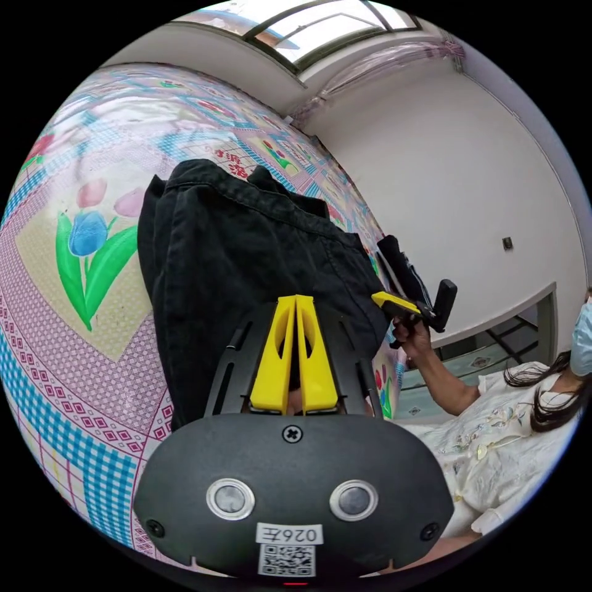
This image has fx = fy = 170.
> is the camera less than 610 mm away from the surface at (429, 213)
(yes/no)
no
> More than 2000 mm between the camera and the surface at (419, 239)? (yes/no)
no
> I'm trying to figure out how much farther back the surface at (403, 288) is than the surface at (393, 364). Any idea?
The surface at (403, 288) is more remote from the camera than the surface at (393, 364) by 350 mm.
